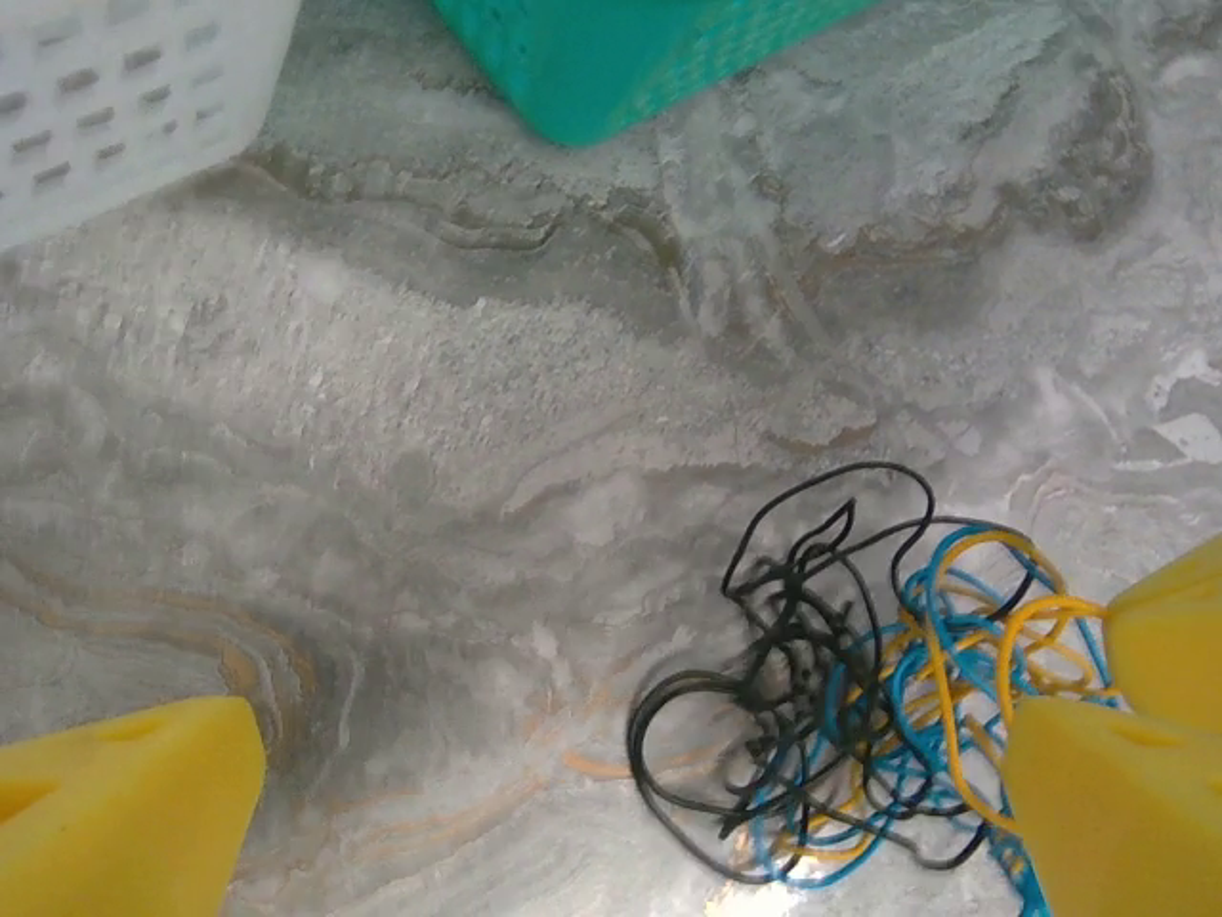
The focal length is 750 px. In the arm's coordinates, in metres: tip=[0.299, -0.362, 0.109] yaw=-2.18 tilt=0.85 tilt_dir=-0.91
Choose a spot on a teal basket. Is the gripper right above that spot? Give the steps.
Teal basket: pixel (587, 67)
Where the gripper would land: (506, 740)
Error right in the picture ≈ 0.002 m
Error up in the picture ≈ 0.153 m
Picture right, in the arm's axes = (cos(yaw), sin(yaw)) = (cos(-2.18), sin(-2.18)) = (-0.572, -0.820)
Picture up, in the arm's axes = (-sin(yaw), cos(yaw)) = (0.820, -0.572)
Move = error right * picture right + error up * picture up = 0.002 * (-0.572, -0.820) + 0.153 * (0.820, -0.572) = (0.124, -0.089) m
Target = tip + move = (0.299, -0.362) + (0.124, -0.089) = (0.423, -0.451) m
Distance to move = sqrt(0.124^2 + (-0.089)^2) = 0.153 m
Lined up (within 0.02 m)? 0.153 >= 0.02, so no
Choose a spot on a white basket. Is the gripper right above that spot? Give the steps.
White basket: pixel (128, 96)
Where the gripper would land: (506, 740)
Error right in the picture ≈ -0.083 m
Error up in the picture ≈ 0.104 m
Picture right, in the arm's axes = (cos(yaw), sin(yaw)) = (cos(-2.18), sin(-2.18)) = (-0.572, -0.820)
Picture up, in the arm's axes = (-sin(yaw), cos(yaw)) = (0.820, -0.572)
Move = error right * picture right + error up * picture up = -0.083 * (-0.572, -0.820) + 0.104 * (0.820, -0.572) = (0.133, 0.009) m
Target = tip + move = (0.299, -0.362) + (0.133, 0.009) = (0.432, -0.353) m
Distance to move = sqrt(0.133^2 + 0.009^2) = 0.133 m
Lined up (within 0.02 m)? 0.133 >= 0.02, so no
